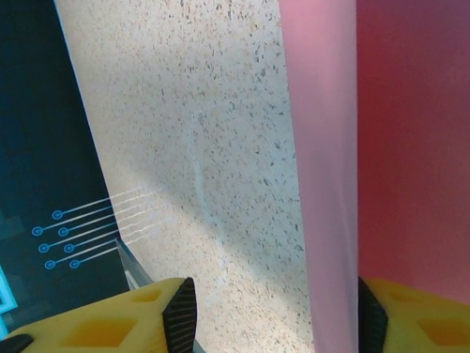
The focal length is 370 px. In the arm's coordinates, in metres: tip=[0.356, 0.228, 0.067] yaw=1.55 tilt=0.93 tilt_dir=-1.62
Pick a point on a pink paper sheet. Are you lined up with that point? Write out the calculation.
Pink paper sheet: at (463, 8)
Going straight down, the gripper lands at: (411, 215)
Error right in the image: about 0.006 m
Error up in the image: about 0.065 m
Image right, in the arm's axes = (cos(yaw), sin(yaw)) = (cos(1.55), sin(1.55)) = (0.021, 1.000)
Image up, in the arm's axes = (-sin(yaw), cos(yaw)) = (-1.000, 0.021)
Move = error right * image right + error up * image up = 0.006 * (0.021, 1.000) + 0.065 * (-1.000, 0.021) = (-0.065, 0.007) m
New position = tip + move = (0.356, 0.228) + (-0.065, 0.007) = (0.291, 0.235) m
Length of the move = sqrt((-0.065)^2 + 0.007^2) = 0.065 m
Lined up (within 0.02 m)? 0.065 >= 0.02, so no
